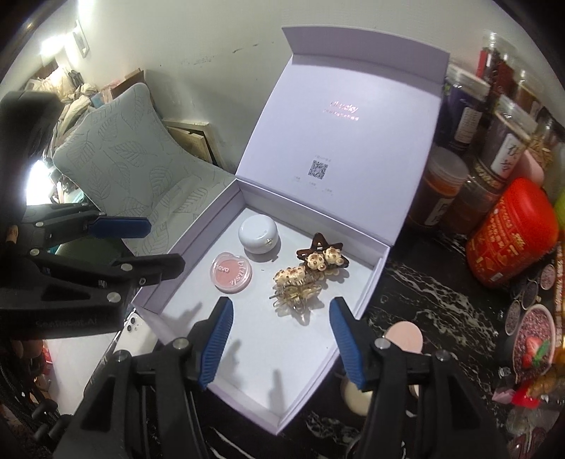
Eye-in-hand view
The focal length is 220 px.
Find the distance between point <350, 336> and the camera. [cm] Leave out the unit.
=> 8.3
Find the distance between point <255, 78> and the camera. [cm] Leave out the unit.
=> 42.6
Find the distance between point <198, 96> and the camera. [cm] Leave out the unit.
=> 59.2
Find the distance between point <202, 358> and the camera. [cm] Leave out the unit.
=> 7.0
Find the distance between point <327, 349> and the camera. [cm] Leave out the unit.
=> 22.1
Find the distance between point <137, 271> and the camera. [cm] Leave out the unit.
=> 10.6
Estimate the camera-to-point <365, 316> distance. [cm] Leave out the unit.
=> 23.7
